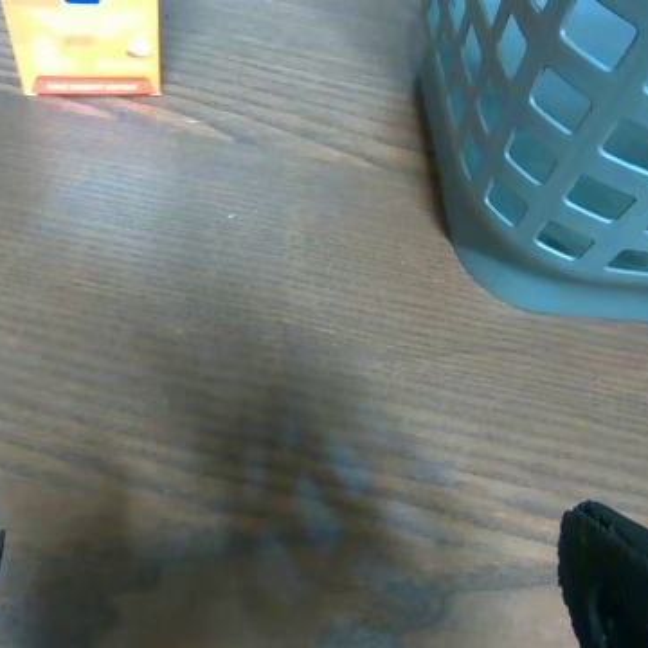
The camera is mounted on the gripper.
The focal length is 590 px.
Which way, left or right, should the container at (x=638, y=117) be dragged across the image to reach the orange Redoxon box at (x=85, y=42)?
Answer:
left
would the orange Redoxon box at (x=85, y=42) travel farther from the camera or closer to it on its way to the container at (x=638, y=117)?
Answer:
closer
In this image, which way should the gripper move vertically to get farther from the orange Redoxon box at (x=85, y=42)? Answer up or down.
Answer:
down
